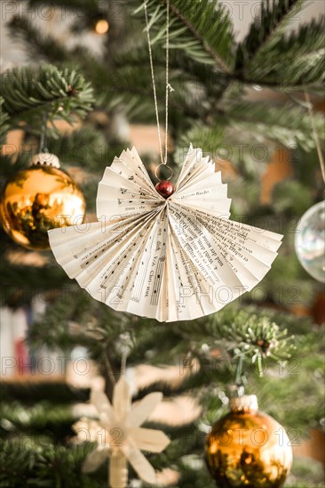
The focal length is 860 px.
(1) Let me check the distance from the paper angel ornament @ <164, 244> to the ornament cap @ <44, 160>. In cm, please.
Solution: 12.1 cm
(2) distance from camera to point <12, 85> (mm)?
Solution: 589 mm
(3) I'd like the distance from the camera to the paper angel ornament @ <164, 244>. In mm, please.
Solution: 516 mm
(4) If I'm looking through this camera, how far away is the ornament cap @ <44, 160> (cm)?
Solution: 58.6 cm
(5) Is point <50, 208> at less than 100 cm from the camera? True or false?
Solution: true
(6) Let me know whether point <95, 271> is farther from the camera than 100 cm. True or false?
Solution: false
